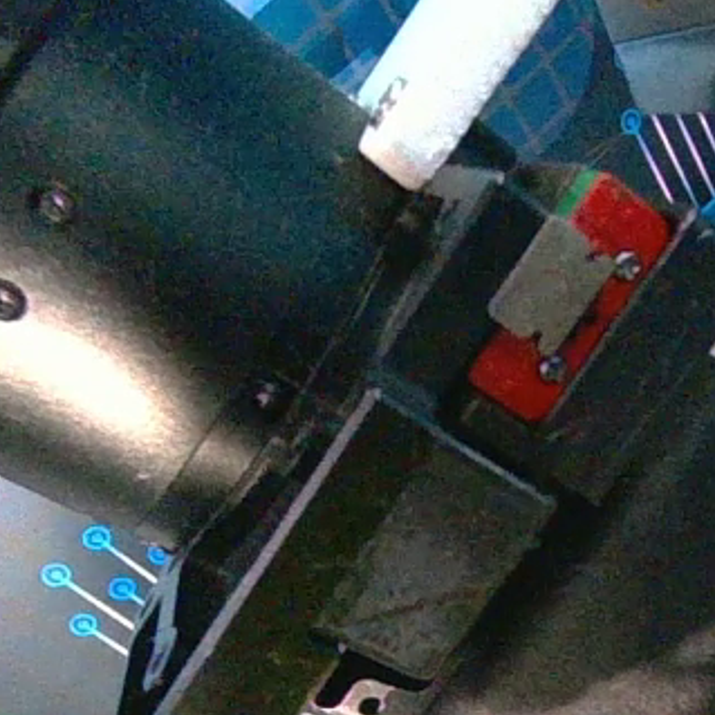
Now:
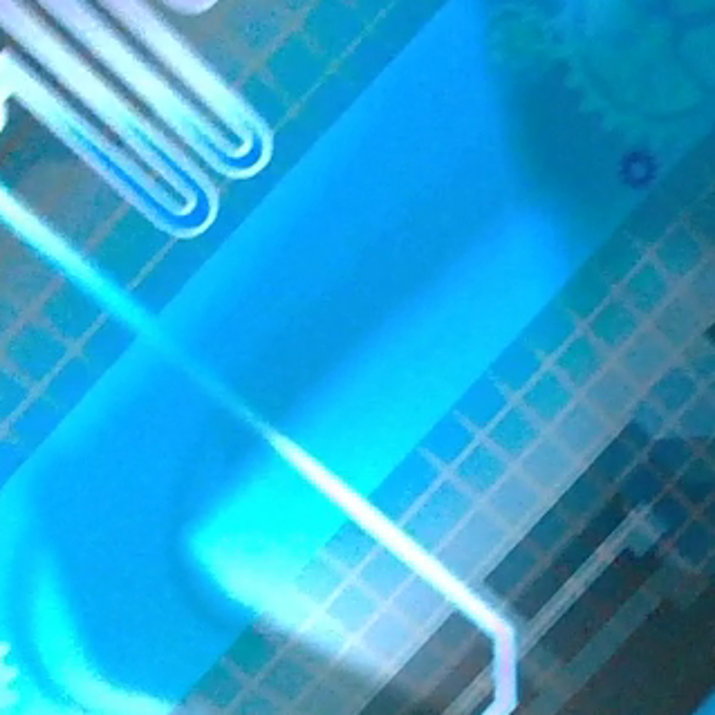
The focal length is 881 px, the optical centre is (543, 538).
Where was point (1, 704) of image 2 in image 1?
out of view
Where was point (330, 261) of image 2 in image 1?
out of view
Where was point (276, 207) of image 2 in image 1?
out of view
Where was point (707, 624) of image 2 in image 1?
hidden
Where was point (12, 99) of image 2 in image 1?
out of view
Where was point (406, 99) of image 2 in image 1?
out of view
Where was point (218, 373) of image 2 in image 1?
out of view
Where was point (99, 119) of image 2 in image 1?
out of view
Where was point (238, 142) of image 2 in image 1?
out of view
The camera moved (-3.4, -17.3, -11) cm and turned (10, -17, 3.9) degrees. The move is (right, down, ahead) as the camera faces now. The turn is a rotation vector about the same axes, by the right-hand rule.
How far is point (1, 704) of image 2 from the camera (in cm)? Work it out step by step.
In image 1: out of view, so can't triangulate
Depth by eye ≈ 63.0 cm
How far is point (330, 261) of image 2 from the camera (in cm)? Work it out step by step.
In image 1: out of view, so can't triangulate
Depth by eye ≈ 61.3 cm
